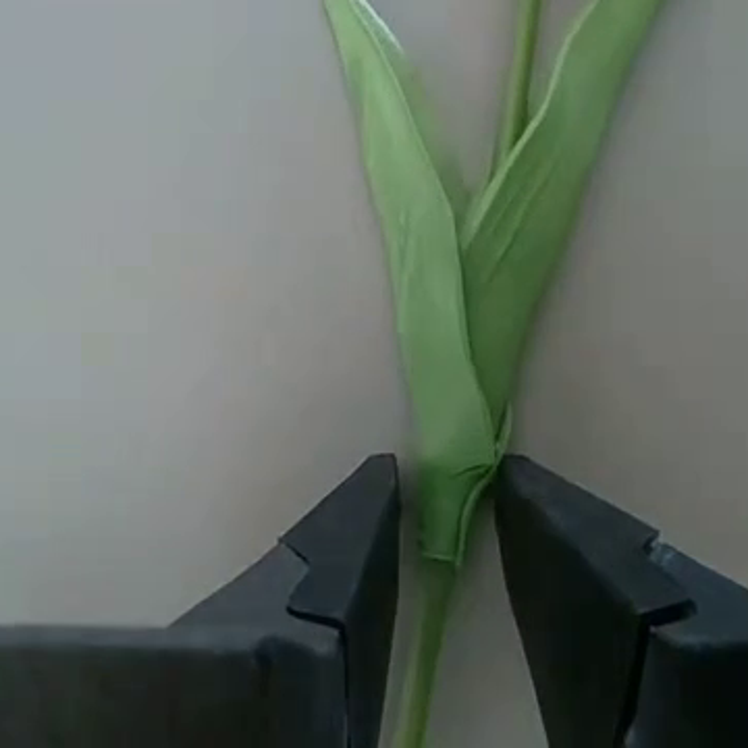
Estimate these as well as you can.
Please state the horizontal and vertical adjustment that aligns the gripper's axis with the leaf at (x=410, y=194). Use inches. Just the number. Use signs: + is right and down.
-0.3, -1.9
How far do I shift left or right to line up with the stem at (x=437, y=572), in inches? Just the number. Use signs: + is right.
-0.1
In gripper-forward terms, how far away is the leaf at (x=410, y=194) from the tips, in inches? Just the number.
0.3
